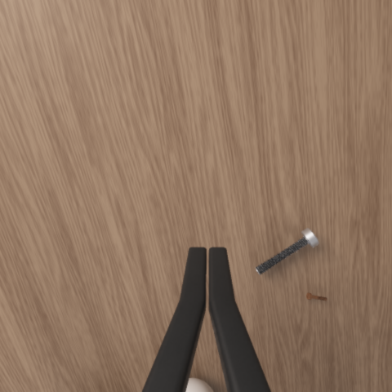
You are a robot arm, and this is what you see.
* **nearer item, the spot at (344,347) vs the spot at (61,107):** The spot at (61,107).
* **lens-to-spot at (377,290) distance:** 23 cm.
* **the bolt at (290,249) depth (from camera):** 21 cm.
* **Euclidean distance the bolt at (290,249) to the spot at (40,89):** 22 cm.
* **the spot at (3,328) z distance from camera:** 24 cm.
